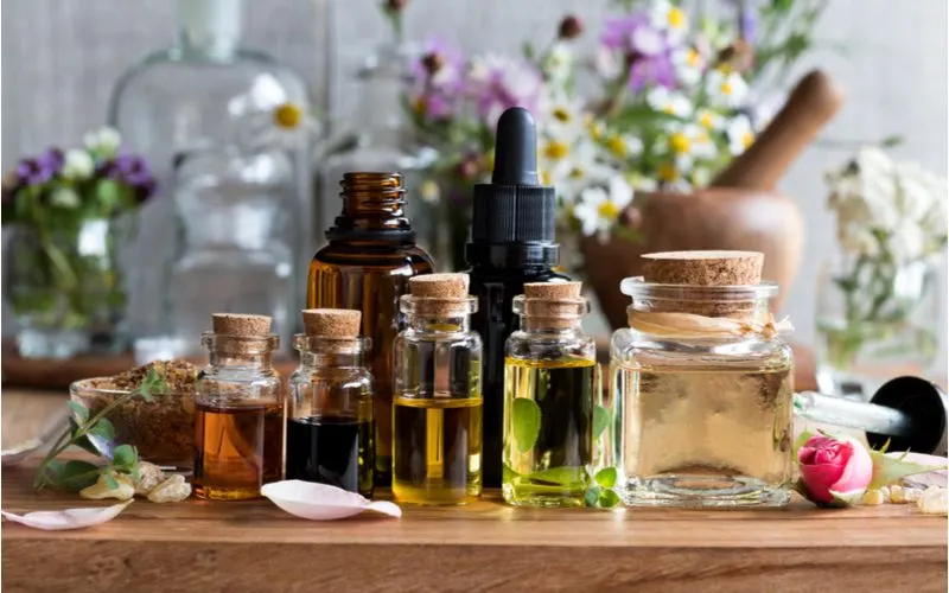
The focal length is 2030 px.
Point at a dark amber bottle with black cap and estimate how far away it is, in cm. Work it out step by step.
Location: (508, 260)
Opposite edges: (486, 484), (522, 110)
Apparent size = √((522 - 486)² + (484 - 110)²) = 376 px
True size ≈ 9.7 cm
Depth = focal length · true size / apparent size = 2030 · 9.7 / 376 = 52.4 cm
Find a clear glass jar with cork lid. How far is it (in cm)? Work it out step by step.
Location: (702, 384)
Opposite edges: (695, 252), (707, 505)
Apparent size = √((707 - 695)² + (505 - 252)²) = 253 px
True size ≈ 6.3 cm
Depth = focal length · true size / apparent size = 2030 · 6.3 / 253 = 50.5 cm
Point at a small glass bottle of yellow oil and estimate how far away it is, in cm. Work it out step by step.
Location: (438, 395)
Opposite edges: (435, 504), (438, 274)
Apparent size = √((438 - 435)² + (504 - 274)²) = 230 px
True size ≈ 5.7 cm
Depth = focal length · true size / apparent size = 2030 · 5.7 / 230 = 50.3 cm
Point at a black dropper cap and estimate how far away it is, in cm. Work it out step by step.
Location: (515, 198)
Opposite edges: (516, 107), (516, 262)
Apparent size = 262 - 107 = 155 px
True size ≈ 4.0 cm
Depth = focal length · true size / apparent size = 2030 · 4.0 / 155 = 52.4 cm
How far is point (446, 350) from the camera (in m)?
0.50
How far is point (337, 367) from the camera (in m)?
0.50
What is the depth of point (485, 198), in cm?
52.3
